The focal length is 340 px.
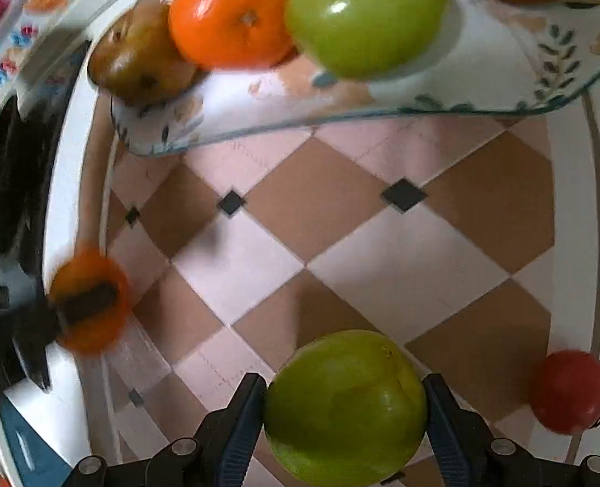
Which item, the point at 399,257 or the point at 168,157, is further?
the point at 168,157

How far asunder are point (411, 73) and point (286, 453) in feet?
0.490

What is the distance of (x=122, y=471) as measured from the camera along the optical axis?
0.062 m

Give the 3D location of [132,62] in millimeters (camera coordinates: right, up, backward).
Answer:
(-84, 91, -135)

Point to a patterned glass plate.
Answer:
[581, 59]

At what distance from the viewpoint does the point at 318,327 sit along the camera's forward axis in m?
0.142

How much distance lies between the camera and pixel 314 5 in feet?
0.306

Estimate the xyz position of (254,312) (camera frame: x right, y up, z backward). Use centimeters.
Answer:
(-2.2, -3.2, -15.6)

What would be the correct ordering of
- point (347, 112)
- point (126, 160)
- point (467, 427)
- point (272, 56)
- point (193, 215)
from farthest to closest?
point (126, 160) > point (193, 215) > point (272, 56) > point (347, 112) > point (467, 427)

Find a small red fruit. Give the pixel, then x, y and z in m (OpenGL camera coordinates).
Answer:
(572, 390), at (0.088, -0.045, -0.076)

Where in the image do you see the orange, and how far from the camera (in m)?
[104, 329], 0.153 m

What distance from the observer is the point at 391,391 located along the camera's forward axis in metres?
0.084

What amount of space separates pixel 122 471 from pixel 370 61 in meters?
0.141

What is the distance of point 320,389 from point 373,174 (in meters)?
0.089

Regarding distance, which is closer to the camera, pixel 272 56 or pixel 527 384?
pixel 527 384

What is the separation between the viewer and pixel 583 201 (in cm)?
9.8

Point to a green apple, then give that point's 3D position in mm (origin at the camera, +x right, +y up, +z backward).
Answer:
(345, 410), at (12, -45, -83)

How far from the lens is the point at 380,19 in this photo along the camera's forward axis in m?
0.089

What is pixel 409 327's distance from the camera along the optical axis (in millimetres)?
125

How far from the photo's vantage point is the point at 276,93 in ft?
0.500

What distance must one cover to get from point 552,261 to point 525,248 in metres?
0.012
